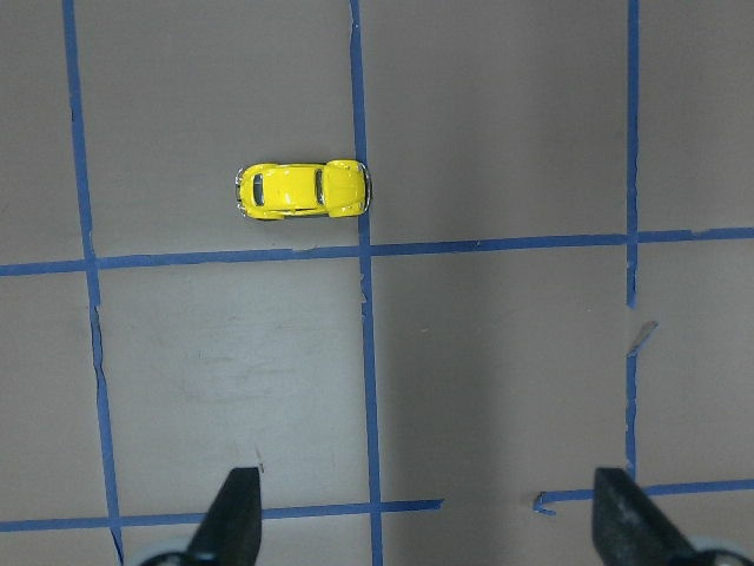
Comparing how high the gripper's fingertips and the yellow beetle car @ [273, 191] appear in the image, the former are lower.
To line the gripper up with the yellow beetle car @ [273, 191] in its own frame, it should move 10 cm left and 10 cm up.
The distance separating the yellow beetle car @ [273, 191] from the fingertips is 33 cm.
